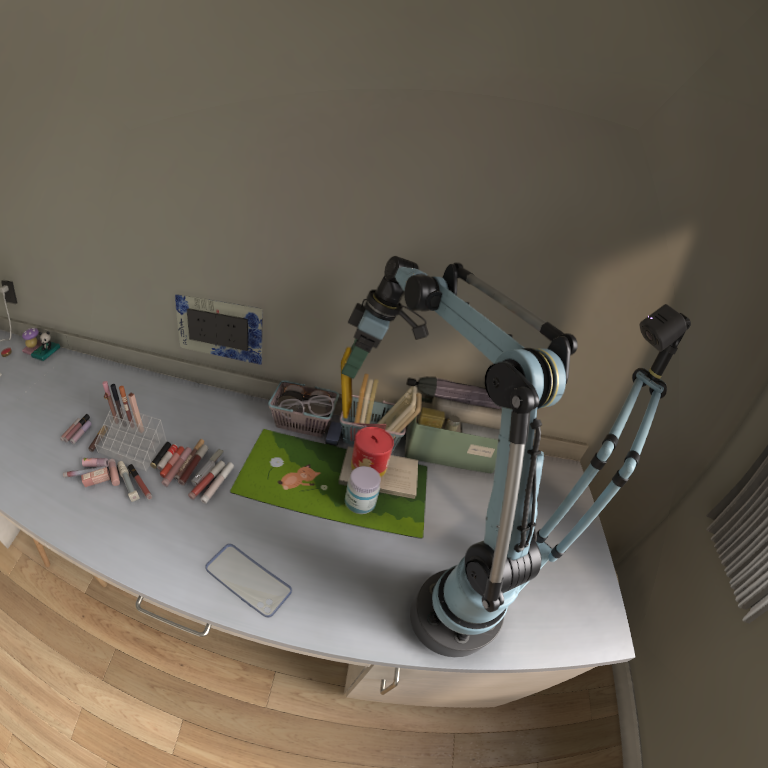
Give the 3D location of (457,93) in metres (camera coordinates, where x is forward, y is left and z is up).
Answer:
(0.536, -0.134, 0.532)

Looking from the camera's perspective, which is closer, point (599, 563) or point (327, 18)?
point (327, 18)

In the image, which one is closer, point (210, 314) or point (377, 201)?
point (377, 201)

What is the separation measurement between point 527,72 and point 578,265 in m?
0.41

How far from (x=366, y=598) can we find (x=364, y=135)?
83.7 centimetres

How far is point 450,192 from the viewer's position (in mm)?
649

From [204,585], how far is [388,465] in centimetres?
46.3

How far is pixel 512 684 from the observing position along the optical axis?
0.64 meters

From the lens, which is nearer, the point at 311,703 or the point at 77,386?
the point at 77,386

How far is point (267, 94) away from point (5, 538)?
1.89m

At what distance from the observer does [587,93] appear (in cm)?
49.0

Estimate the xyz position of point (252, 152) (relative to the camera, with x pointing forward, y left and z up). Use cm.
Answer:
(63.0, 26.6, 46.9)

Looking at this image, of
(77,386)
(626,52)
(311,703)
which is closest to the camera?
(626,52)

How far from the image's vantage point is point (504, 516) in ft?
1.16

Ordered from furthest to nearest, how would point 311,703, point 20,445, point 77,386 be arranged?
point 311,703 → point 77,386 → point 20,445

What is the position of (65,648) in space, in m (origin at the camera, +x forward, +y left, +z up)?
(0.753, 1.140, -0.947)

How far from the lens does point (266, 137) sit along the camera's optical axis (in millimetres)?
611

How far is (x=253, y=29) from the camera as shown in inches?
18.64

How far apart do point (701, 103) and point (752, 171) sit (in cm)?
21.7

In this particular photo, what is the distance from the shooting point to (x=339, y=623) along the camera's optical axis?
52.8 cm

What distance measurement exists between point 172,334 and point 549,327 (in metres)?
0.91

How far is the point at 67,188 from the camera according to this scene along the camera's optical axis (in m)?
0.66

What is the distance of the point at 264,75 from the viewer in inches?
21.06
